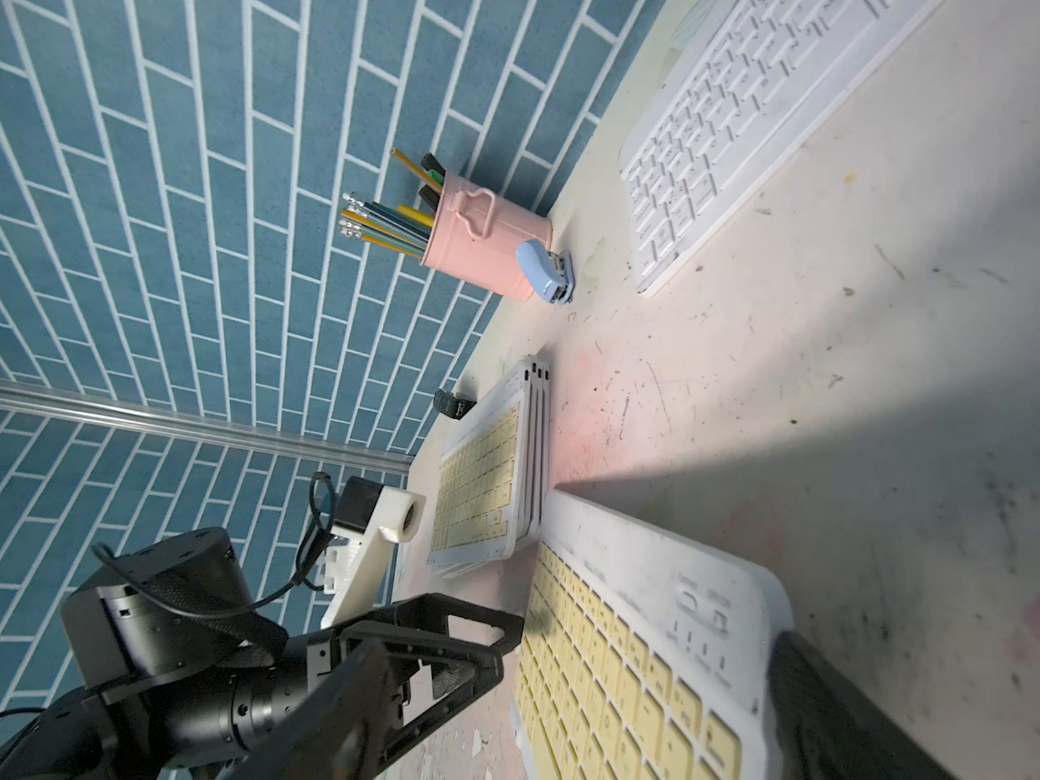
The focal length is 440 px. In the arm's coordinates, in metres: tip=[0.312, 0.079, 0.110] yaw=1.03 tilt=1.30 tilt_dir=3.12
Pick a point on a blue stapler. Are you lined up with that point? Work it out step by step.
Blue stapler: pixel (546, 266)
Spot straight below the gripper: (718, 659)
Error right in the picture ≈ -0.155 m
Error up in the picture ≈ 0.285 m
Picture right, in the arm's axes = (cos(yaw), sin(yaw)) = (cos(1.03), sin(1.03)) = (0.515, 0.857)
Picture up, in the arm's axes = (-sin(yaw), cos(yaw)) = (-0.857, 0.515)
Move = error right × picture right + error up × picture up = -0.155 × (0.515, 0.857) + 0.285 × (-0.857, 0.515) = (-0.324, 0.014) m
Target = tip + move = (0.312, 0.079) + (-0.324, 0.014) = (-0.012, 0.093) m
Length of the move = √((-0.324)² + 0.014²) = 0.324 m
Lined up (within 0.02 m)? 0.324 ≥ 0.02, so no
